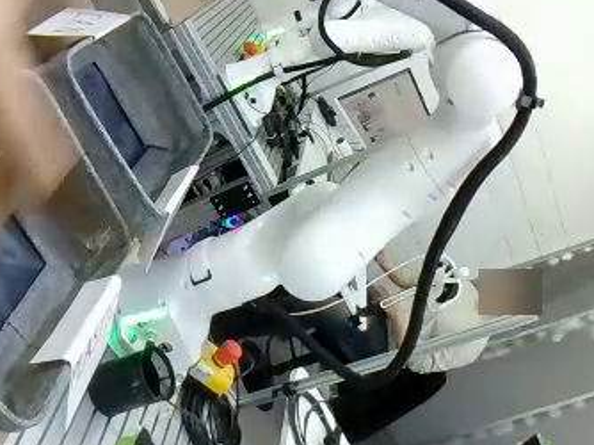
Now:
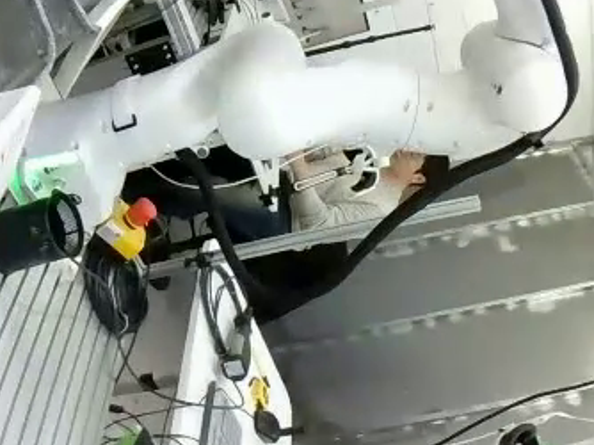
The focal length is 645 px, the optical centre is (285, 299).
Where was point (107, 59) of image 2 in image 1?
[198, 200]
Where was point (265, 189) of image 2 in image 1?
[353, 310]
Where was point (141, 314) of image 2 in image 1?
[234, 443]
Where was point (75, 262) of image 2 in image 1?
[170, 403]
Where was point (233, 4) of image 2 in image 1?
[307, 136]
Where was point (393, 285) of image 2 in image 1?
[493, 387]
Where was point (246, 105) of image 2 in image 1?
[301, 259]
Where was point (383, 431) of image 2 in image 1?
out of view
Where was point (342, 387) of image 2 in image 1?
out of view
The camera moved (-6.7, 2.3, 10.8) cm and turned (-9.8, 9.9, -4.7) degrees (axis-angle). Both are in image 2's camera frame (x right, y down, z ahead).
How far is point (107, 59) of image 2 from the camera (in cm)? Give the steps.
Same point in image 1: (198, 200)
Lens distortion: too large to triangulate
Estimated depth ≈ 180.6 cm
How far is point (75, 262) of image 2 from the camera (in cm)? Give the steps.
Same point in image 1: (170, 403)
Lens distortion: too large to triangulate
Estimated depth ≈ 91.4 cm
